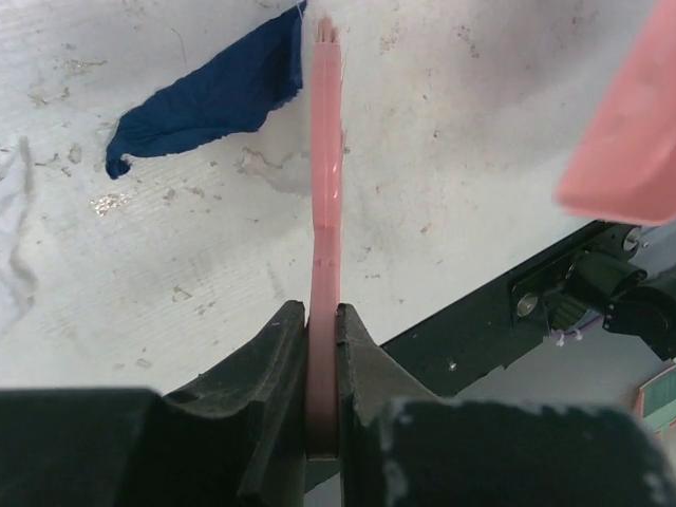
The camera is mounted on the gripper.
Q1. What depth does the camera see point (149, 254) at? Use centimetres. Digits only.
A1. 29.6

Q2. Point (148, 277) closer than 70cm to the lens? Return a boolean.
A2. True

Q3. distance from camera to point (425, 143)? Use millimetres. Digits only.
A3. 355

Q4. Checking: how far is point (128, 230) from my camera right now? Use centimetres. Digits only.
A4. 28.3

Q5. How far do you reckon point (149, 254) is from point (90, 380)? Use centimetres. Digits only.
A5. 10.4

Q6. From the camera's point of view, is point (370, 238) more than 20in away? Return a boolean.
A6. False

